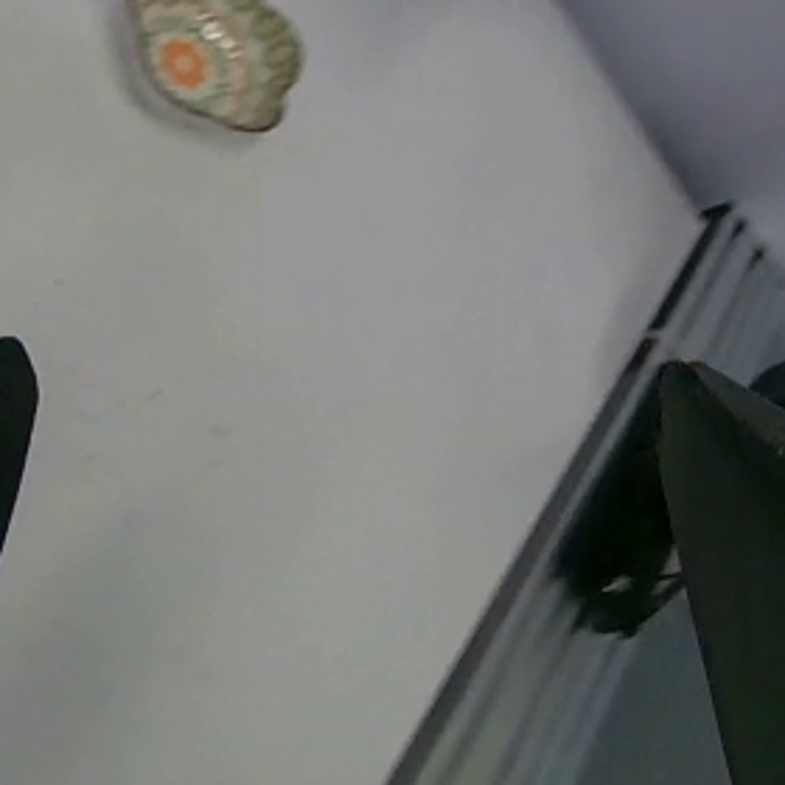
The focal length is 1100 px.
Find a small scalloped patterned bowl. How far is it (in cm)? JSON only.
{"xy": [217, 51], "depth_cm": 58.5}
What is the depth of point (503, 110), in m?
0.750
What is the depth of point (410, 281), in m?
0.640
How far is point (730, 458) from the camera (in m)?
0.118
